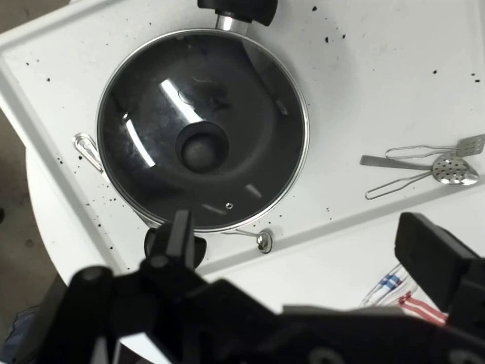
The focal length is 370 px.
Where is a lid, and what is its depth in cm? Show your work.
Location: (254, 126)
Edges: (99, 107), (304, 150)
Span in the image = sqrt((304 - 99)^2 + (150 - 107)^2) = 209 px
Real span ≈ 26.4 cm
Distance from the camera = focal length * real span / span in the image = 370 * 26.4 / 209 = 46.7 cm
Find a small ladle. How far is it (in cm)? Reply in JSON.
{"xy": [264, 241], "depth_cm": 62.5}
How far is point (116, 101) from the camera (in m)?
0.48
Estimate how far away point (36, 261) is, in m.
1.59
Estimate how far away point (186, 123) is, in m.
0.51
